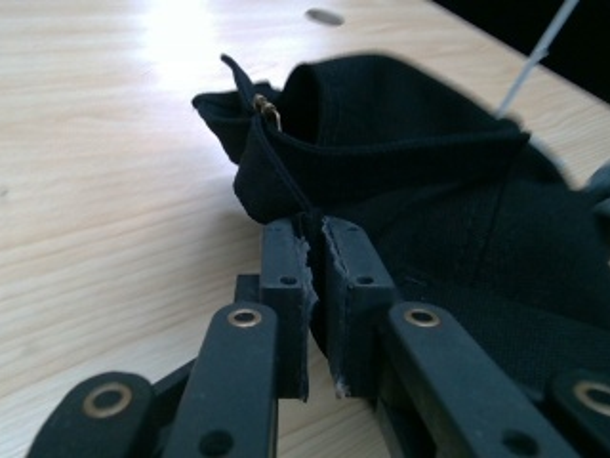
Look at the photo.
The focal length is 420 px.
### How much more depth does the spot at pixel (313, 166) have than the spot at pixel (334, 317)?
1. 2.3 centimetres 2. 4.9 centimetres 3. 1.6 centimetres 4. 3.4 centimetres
2

